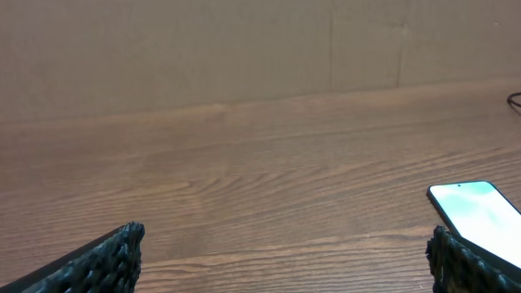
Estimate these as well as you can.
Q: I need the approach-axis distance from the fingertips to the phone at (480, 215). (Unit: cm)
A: The phone at (480, 215) is 17.0 centimetres ahead.
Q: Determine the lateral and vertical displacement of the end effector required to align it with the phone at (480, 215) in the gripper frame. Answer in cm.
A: It's 19.5 centimetres right and 13.5 centimetres down in the gripper's frame.
